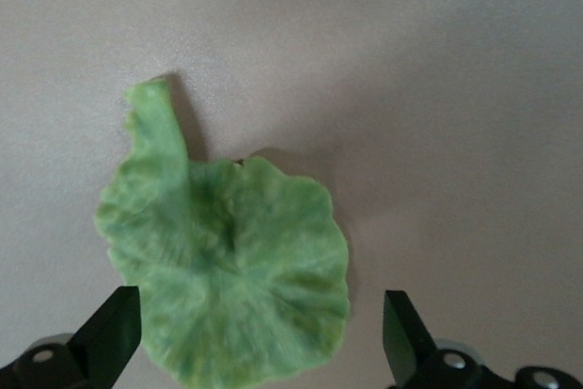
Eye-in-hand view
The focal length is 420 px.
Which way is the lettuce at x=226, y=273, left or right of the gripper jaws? Left, as far as I can tell.
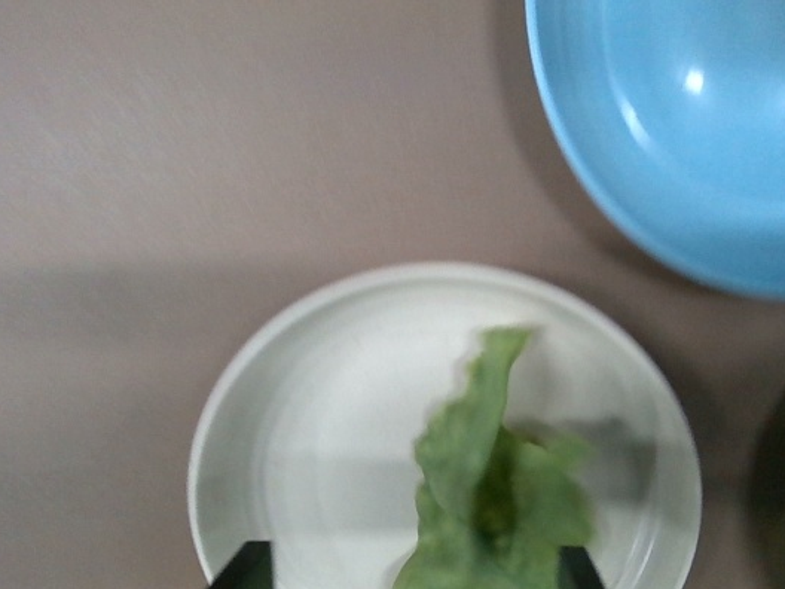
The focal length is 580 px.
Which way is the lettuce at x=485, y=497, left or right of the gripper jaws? Right, as far as I can tell.
